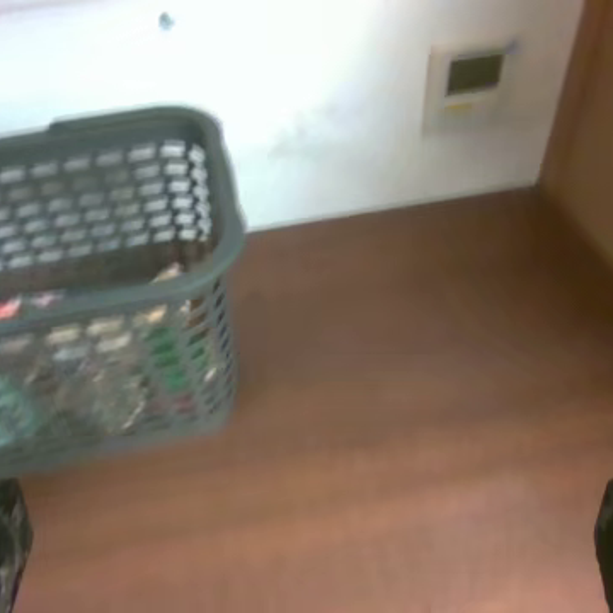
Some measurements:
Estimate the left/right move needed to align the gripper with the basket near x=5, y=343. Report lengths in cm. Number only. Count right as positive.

-24.8

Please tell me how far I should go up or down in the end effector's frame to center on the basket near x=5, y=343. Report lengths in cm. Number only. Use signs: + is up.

-13.7

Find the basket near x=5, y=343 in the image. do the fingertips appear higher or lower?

lower

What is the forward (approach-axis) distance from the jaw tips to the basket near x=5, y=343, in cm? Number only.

30.9

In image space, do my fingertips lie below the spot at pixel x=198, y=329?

yes

